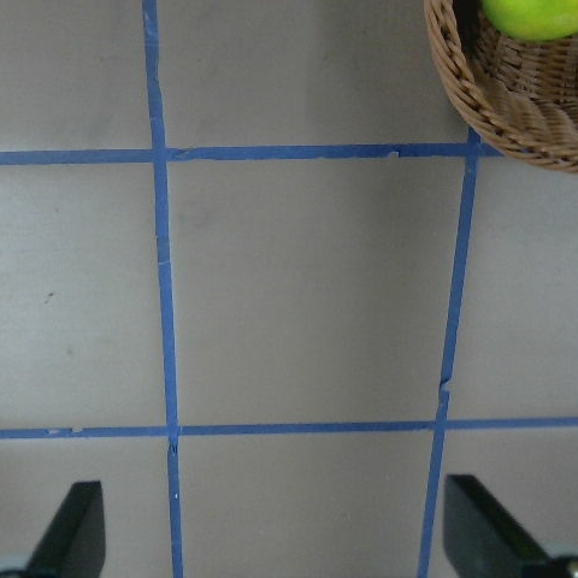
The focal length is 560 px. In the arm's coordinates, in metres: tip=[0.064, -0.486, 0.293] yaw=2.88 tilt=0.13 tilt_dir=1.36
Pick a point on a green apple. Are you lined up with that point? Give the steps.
Green apple: at (522, 18)
Going straight down, the gripper lands at: (241, 270)
Gap right in the image ≈ 0.170 m
Gap up in the image ≈ 0.168 m
Image right, in the arm's axes = (cos(yaw), sin(yaw)) = (cos(2.88), sin(2.88)) = (-0.966, 0.259)
Image up, in the arm's axes = (-sin(yaw), cos(yaw)) = (-0.259, -0.966)
Move = gap right × image right + gap up × image up = 0.170 × (-0.966, 0.259) + 0.168 × (-0.259, -0.966) = (-0.208, -0.118) m
Goal = tip + move = (0.064, -0.486) + (-0.208, -0.118) = (-0.144, -0.604) m
Distance to move = √((-0.208)² + (-0.118)²) = 0.239 m
Lined up (within 0.02 m)? 0.239 ≥ 0.02, so no
